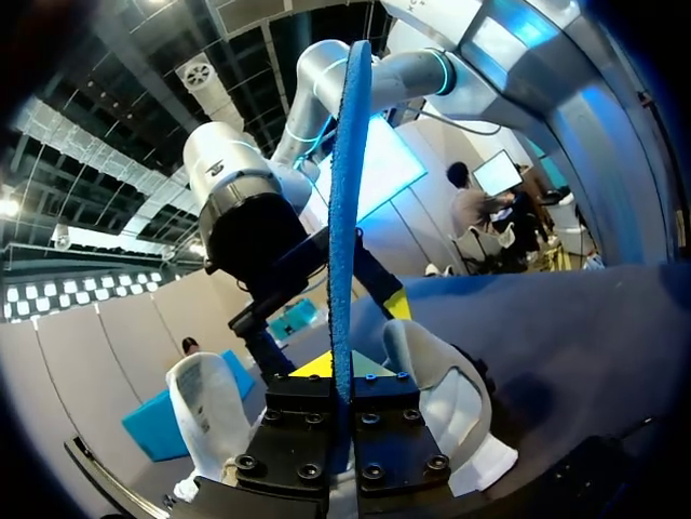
line length the insole at (349, 215) to the spot at pixel (171, 203) ... 5.78 meters.
distance from camera to the insole at (349, 215) ... 0.07 meters.
more remote of the spot at pixel (165, 240) and the spot at pixel (172, 152) ... The spot at pixel (165, 240).
distant one of the spot at pixel (218, 302), the spot at pixel (396, 222) ... The spot at pixel (218, 302).
sensor-to-spot at pixel (387, 262) distance ... 2.15 meters.
deeper of the spot at pixel (191, 149) and the spot at pixel (171, 203) ... The spot at pixel (171, 203).
the spot at pixel (172, 152) to the spot at pixel (218, 302) dist ... 3.26 meters.
